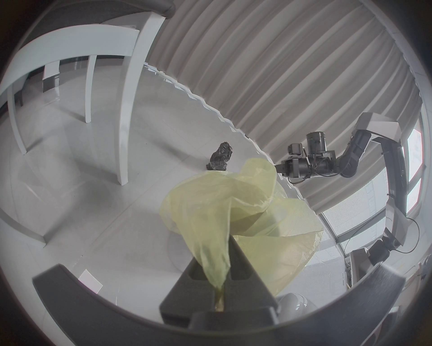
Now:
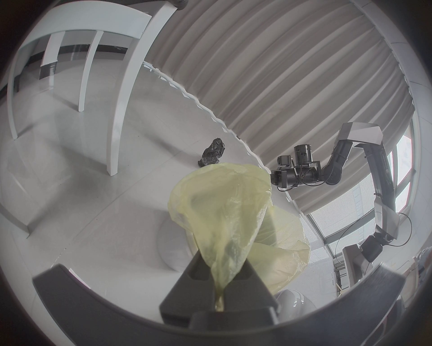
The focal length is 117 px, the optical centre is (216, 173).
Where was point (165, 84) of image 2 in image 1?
[170, 87]
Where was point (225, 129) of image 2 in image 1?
[233, 129]
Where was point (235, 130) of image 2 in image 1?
[243, 129]
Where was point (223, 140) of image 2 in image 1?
[230, 143]
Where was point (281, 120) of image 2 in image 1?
[290, 117]
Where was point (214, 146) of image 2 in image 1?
[221, 150]
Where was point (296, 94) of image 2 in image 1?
[304, 89]
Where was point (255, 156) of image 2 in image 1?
[265, 154]
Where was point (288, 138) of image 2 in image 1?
[298, 135]
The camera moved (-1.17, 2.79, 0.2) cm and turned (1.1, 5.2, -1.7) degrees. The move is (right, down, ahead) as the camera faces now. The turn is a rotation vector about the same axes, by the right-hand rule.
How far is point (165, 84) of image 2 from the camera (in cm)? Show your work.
Same point in image 1: (170, 87)
Lens distortion: too large to triangulate
Estimated depth ≈ 97.3 cm
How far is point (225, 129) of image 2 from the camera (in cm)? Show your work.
Same point in image 1: (233, 129)
Lens distortion: small
Without the rotation = (233, 129) rotated by (-1.1, -5.2, 1.7) degrees = (223, 132)
Parallax in y = 132 − 129 = 3 px, too small to triangulate
Estimated depth ≈ 121.6 cm
